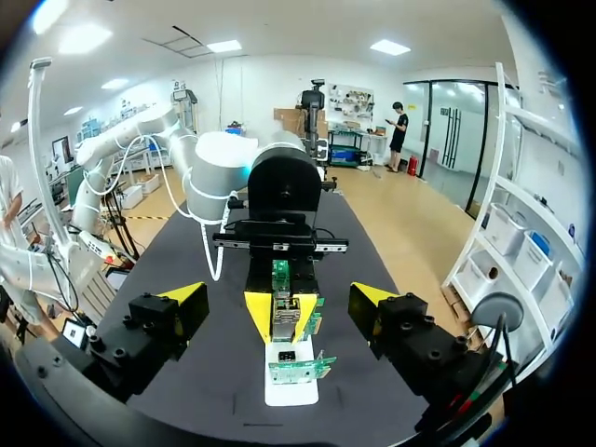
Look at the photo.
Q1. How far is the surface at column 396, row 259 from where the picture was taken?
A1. ~1.48 meters

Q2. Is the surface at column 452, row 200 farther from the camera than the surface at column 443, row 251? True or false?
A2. true

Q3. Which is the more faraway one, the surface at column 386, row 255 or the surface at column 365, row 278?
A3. the surface at column 386, row 255

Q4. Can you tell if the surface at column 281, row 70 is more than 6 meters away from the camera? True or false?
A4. false

